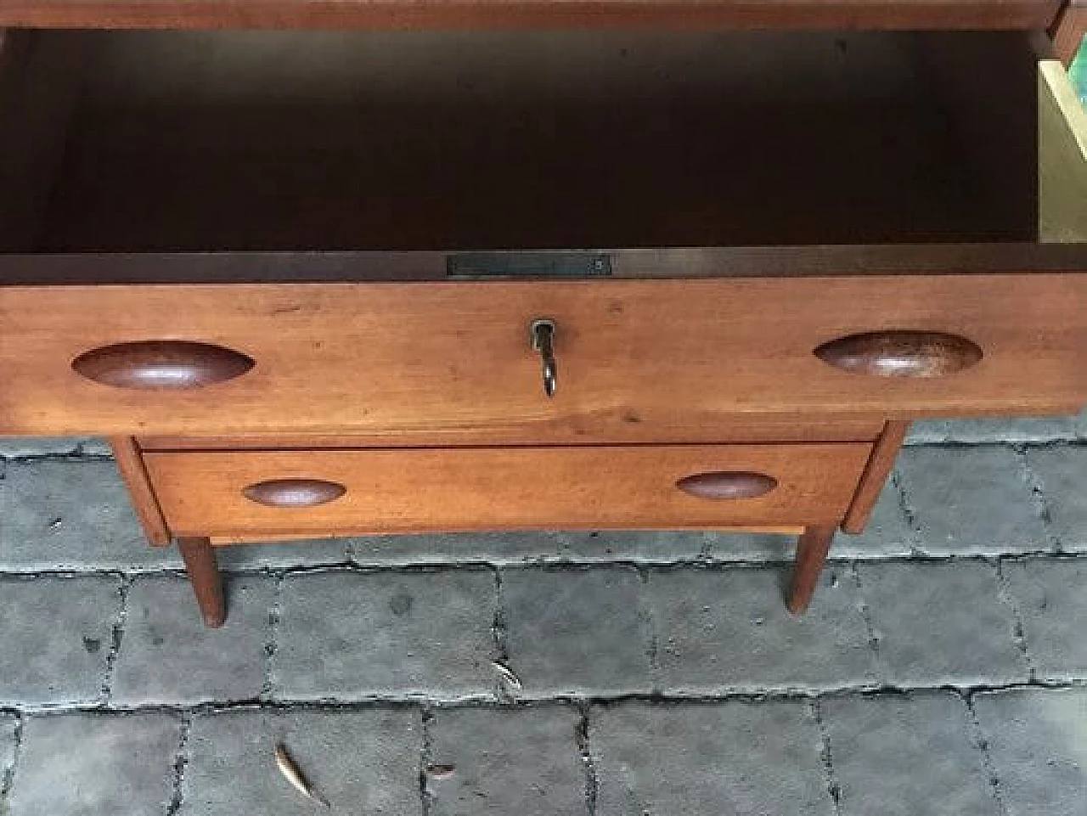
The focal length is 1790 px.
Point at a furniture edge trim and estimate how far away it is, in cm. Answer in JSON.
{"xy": [398, 532], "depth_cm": 162.4}
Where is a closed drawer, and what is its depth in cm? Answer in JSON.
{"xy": [504, 486], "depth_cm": 152.1}
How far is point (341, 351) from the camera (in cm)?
126.7
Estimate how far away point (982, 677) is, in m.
1.78
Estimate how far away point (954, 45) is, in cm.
155.2
